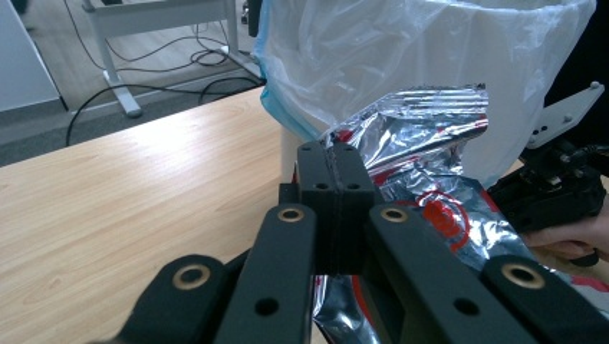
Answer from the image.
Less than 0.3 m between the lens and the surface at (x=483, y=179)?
Yep
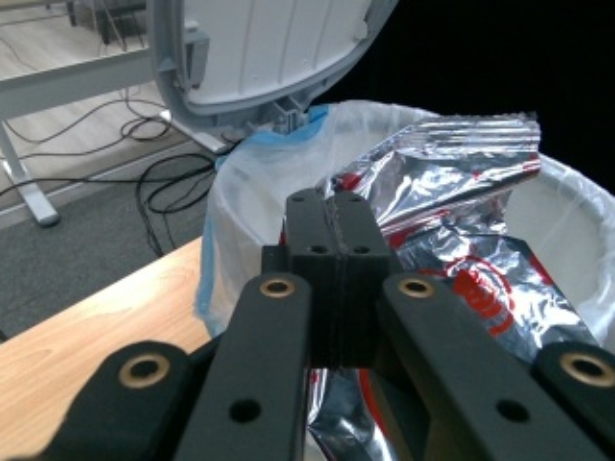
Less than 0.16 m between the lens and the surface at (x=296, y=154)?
Nope
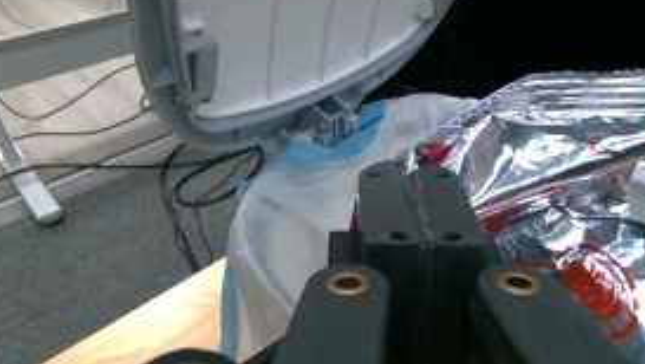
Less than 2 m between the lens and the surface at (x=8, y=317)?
Yep
